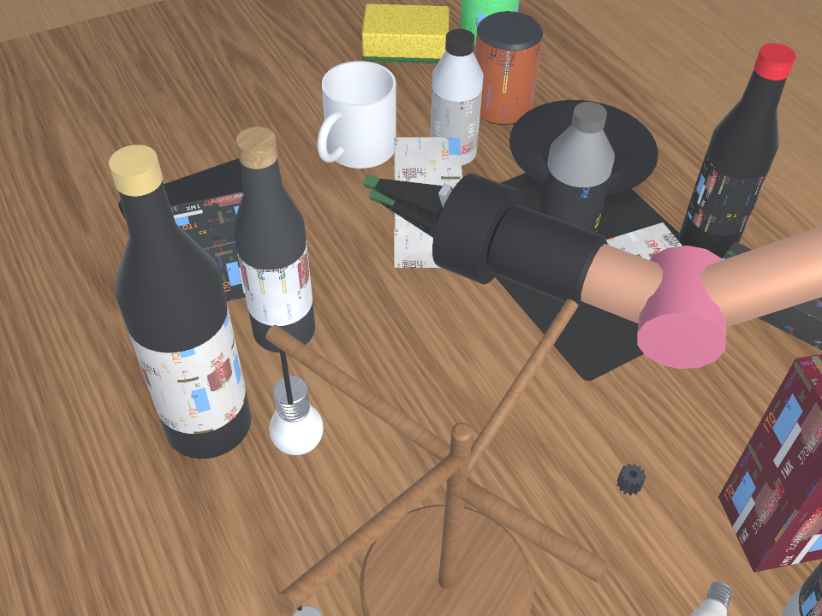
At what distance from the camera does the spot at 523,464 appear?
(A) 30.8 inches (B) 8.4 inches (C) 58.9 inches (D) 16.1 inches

A

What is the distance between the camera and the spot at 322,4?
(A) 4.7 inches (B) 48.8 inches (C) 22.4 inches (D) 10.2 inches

B

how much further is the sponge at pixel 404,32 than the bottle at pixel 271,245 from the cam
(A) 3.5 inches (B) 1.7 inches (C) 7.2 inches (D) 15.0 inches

D

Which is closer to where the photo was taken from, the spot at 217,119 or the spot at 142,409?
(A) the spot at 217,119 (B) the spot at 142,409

B

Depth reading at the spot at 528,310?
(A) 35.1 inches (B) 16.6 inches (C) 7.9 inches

A

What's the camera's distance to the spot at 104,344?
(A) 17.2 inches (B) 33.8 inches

B

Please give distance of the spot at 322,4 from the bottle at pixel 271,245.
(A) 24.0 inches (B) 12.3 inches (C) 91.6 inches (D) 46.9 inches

A

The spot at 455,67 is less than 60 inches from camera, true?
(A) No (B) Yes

B

